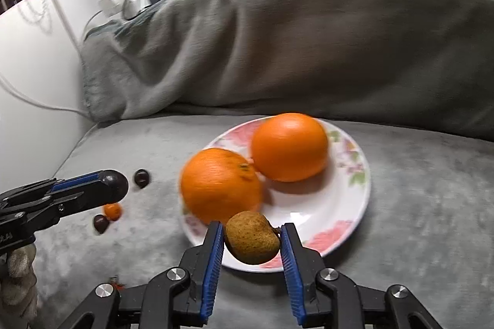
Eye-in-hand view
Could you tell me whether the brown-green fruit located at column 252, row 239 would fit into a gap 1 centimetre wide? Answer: Nope
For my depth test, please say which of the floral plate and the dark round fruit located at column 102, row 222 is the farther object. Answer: The dark round fruit
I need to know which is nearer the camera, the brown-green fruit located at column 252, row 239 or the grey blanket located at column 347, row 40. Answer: The brown-green fruit
